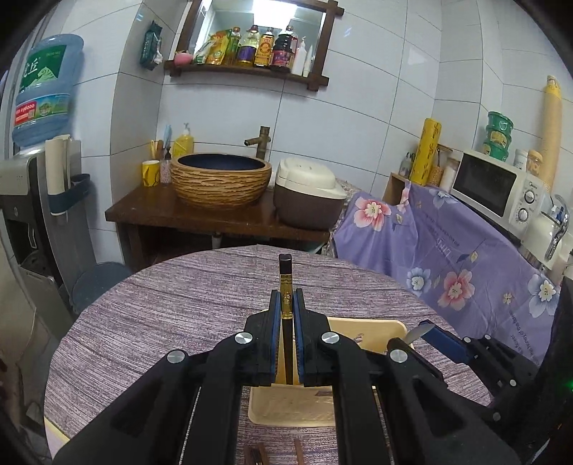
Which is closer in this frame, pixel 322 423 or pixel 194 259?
pixel 322 423

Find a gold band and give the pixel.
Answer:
(285,286)

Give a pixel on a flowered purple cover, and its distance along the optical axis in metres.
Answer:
(447, 250), 0.698 metres

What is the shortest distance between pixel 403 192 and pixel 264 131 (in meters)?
0.714

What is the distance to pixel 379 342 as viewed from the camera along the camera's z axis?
0.645 ft

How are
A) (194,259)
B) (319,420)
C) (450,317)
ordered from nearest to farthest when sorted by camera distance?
(319,420) → (194,259) → (450,317)

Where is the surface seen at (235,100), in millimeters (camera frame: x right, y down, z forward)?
(-241, -648, 848)

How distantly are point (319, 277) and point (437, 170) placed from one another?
915 millimetres

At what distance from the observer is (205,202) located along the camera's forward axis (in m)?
0.662

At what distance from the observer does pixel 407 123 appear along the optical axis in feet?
3.233

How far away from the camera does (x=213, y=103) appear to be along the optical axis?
83.7 cm

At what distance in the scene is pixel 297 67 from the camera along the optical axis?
735 millimetres

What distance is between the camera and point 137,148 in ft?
2.318

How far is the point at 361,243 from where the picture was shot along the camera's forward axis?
27.94 inches

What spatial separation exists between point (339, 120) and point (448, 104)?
0.689 metres

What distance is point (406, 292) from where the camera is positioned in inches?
18.32

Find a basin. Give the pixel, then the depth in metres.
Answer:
(219, 179), 0.614 metres

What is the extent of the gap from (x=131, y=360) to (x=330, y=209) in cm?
62.5

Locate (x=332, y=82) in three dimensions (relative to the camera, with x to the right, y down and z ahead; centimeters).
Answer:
(21.8, -76.8, 85.2)

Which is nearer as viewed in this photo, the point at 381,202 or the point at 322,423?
the point at 322,423
